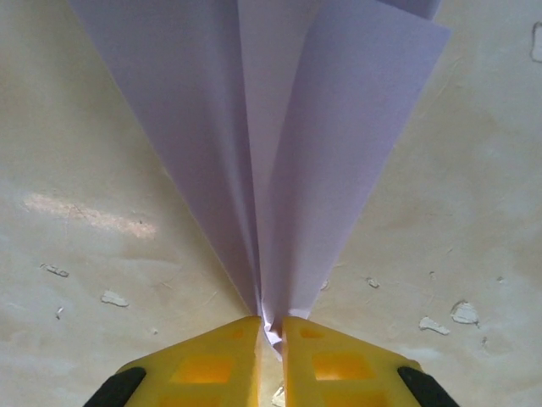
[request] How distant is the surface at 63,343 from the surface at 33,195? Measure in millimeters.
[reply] Approximately 44 millimeters.
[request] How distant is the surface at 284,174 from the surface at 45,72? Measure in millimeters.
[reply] Approximately 58 millimeters.
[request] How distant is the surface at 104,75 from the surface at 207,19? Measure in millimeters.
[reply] Approximately 26 millimeters.
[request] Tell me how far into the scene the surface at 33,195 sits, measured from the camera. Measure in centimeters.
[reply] That's 8.0 centimeters.
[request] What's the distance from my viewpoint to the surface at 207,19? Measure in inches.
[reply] Depth: 2.8 inches.
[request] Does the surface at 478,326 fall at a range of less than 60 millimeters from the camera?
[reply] no
